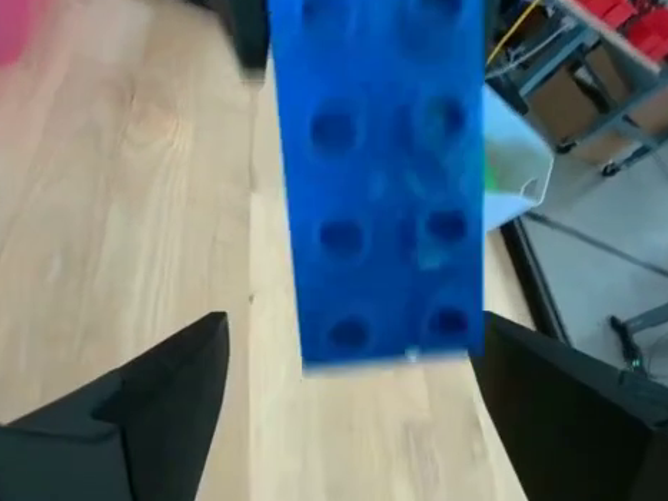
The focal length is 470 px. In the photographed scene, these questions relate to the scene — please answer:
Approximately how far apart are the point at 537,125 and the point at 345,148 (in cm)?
371.0

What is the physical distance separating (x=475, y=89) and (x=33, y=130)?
290 millimetres

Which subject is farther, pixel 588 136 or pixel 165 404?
pixel 588 136

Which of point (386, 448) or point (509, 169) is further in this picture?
point (509, 169)

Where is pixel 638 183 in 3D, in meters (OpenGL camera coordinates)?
(2.557, 0.561, -4.039)

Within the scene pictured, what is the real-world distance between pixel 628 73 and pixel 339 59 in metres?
3.688

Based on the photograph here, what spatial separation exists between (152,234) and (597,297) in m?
2.694

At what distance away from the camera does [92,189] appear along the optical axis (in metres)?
0.271

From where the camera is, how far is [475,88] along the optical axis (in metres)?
0.070

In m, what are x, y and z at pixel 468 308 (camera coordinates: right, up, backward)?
(0.023, -0.010, -0.080)

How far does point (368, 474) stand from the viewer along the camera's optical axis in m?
0.275

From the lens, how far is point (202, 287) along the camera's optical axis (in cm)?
27.9

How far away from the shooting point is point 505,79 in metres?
2.940

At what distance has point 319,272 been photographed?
7.6cm

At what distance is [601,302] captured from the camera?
2.509 meters

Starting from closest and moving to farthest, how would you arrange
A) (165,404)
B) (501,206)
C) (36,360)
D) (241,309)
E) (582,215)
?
(165,404) → (36,360) → (241,309) → (501,206) → (582,215)

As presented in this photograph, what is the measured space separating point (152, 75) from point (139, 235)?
0.153m

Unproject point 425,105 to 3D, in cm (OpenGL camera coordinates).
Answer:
(1.4, 2.2, -7.1)

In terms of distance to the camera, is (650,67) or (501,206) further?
(650,67)

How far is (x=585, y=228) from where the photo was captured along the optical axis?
2.907m

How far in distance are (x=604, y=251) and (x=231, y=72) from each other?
3010 mm

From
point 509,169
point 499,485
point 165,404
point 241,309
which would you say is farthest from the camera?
point 509,169

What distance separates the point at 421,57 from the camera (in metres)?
0.070
